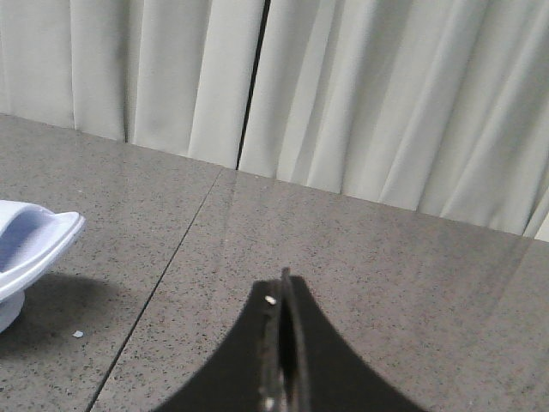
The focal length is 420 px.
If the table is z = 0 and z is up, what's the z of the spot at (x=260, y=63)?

187 mm

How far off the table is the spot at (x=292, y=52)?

212 mm

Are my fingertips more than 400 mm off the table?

No

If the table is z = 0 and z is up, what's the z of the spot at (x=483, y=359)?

0 mm

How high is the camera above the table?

288 mm

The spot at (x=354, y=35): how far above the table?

256 mm

